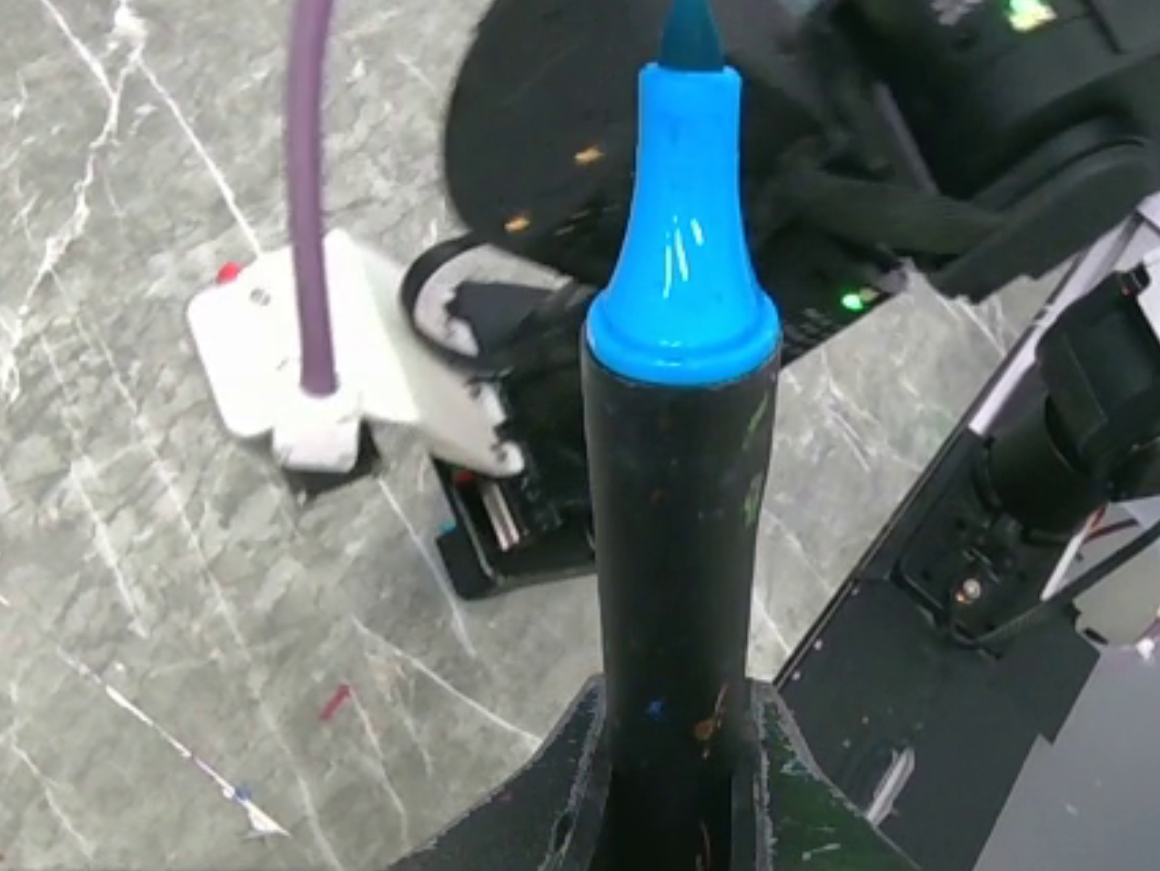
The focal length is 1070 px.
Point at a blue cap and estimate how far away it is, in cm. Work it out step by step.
Position in the image: (680, 315)
Endpoints: (679, 383), (702, 73)
Size in the image = sqrt((702 - 679)^2 + (383 - 73)^2) = 311 px
Actual size: about 2.3 cm
Distance from the camera = focal length * actual size / size in the image = 1070 * 2.3 / 311 = 7.9 cm
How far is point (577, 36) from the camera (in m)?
0.202
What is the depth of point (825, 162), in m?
0.226
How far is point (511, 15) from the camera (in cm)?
21.4
